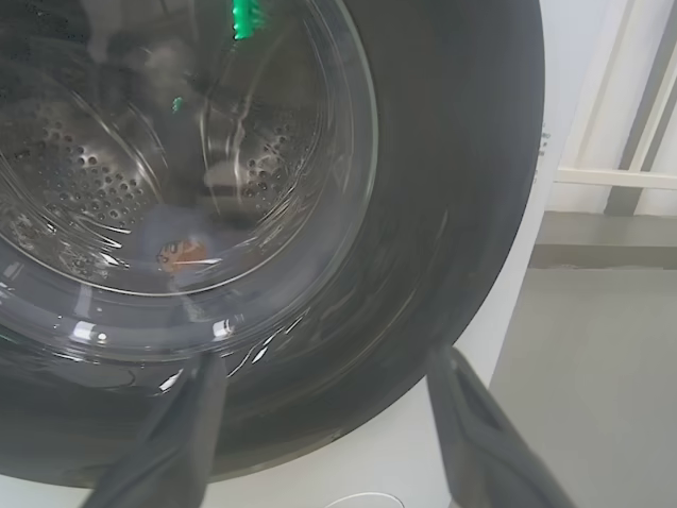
Looking at this photo, is the spot at pixel (405, 18) or the spot at pixel (98, 322) farther from where the picture was taken?
Answer: The spot at pixel (98, 322).
how far away is the spot at pixel (311, 484) from the camera in this shot
Give it in centimeters.
Answer: About 47.4 centimetres.
What's the camera-distance offset of the spot at pixel (365, 439) beyond the spot at pixel (432, 246) in centimeters?
Answer: About 13.2 centimetres.
